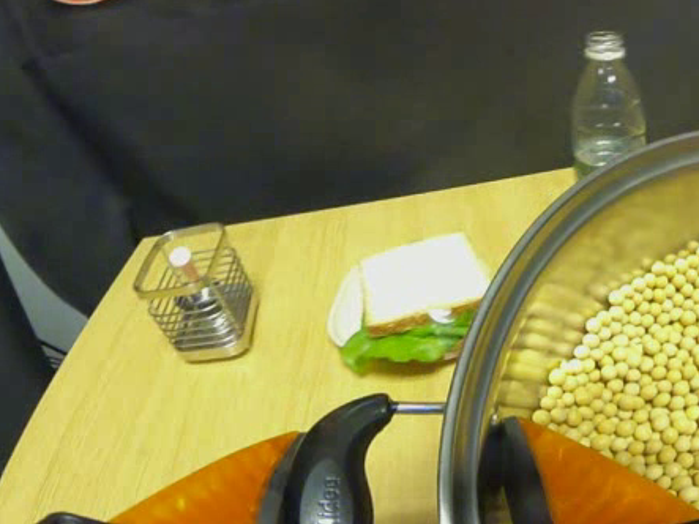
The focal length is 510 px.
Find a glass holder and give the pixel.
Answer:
(196,294)

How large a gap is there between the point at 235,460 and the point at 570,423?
0.111 meters

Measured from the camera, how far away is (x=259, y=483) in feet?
0.374

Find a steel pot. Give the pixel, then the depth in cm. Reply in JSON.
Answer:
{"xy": [654, 247], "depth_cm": 18.1}

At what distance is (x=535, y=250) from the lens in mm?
154

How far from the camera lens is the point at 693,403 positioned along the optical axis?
0.482 ft

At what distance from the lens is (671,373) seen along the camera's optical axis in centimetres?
15.7

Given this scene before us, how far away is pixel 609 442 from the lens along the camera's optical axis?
14.7 cm

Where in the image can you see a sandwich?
(417, 294)

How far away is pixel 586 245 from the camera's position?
0.165 m

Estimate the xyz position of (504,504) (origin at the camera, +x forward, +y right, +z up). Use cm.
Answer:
(11.6, 3.8, -7.5)

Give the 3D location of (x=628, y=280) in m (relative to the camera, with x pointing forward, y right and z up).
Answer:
(0.185, 0.114, -0.012)

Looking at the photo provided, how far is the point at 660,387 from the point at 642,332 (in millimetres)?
28

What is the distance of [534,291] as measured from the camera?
15.3 centimetres

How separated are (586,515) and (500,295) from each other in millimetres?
79

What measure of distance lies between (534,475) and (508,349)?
46mm

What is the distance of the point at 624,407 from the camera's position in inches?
6.12
